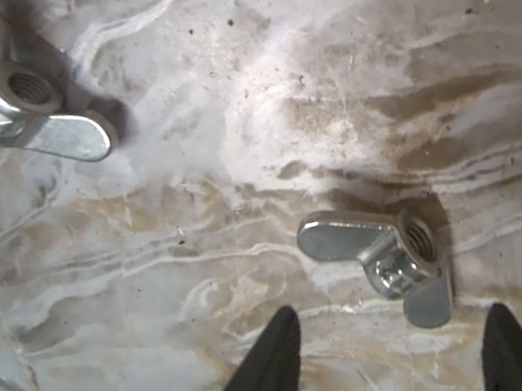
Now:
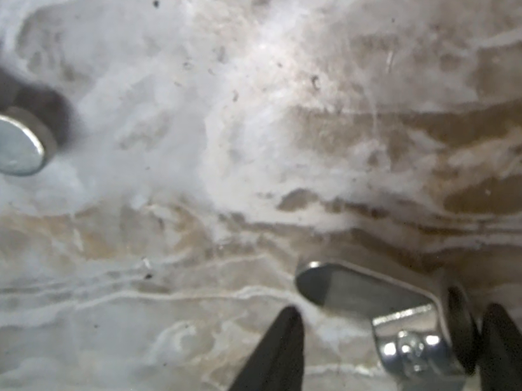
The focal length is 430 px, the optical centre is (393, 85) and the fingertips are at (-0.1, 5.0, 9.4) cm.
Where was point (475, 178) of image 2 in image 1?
[417, 143]
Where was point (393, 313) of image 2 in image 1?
[370, 249]
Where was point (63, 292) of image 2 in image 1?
[114, 263]
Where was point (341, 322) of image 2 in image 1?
[329, 268]
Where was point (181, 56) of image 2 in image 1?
[208, 67]
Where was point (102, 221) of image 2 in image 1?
[147, 199]
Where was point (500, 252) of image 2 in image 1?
[441, 198]
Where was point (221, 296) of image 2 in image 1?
[237, 254]
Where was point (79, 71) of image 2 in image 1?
[135, 83]
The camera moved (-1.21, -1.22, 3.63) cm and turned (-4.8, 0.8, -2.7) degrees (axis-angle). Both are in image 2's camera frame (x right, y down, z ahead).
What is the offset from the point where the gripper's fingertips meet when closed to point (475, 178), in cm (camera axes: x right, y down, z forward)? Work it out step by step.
Match in image 1: (417, 143)
Lens distortion: small
Corrected for the turn = (417, 143) rotated by (4.8, -0.8, 2.7) degrees = (409, 108)
Disparity in y = 108 - 178 = -70 px
Pixels from centre = 108 - 85 = 23 px
Depth = (focal length * move down - pixels from centre * move ahead) / disparity = (430 * (-1.22) - 23 * 3.63) / (-70) = (-524.6 - 83.49) / (-70) = -608.09 / (-70) = 8.7 cm
Right of the camera = (x - centre x) * depth / focal length = (475 - 393) * 8.7 / 430 = 1.7 cm
Down from the camera = (y - centre y) * depth / focal length = (178 - 85) * 8.7 / 430 = 1.9 cm
Offset = (right, down, depth) - fingertips = (1.7, 1.9, 8.7) - (-0.1, 5.0, 9.4) = (1.8, -3.1, -0.7) cm
Between the fingers? no
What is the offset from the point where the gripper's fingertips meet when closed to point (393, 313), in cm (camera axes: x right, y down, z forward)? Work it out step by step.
Match in image 1: (370, 249)
Lens distortion: small
Corrected for the turn = (370, 249) rotated by (4.8, -0.8, 2.7) degrees = (358, 208)
Disparity in y = 208 - 313 = -105 px
Pixels from centre = 208 - 85 = 123 px
Depth = (focal length * move down - pixels from centre * move ahead) / disparity = (430 * (-1.22) - 123 * 3.63) / (-105) = (-524.6 - 446.49) / (-105) = -971.09 / (-105) = 9.2 cm
Right of the camera ~ 0.0 cm
Down from the camera ~ 4.6 cm
Offset = (right, down, depth) - fingertips = (0.0, 4.6, 9.2) - (-0.1, 5.0, 9.4) = (0.1, -0.4, -0.2) cm
Between the fingers? yes
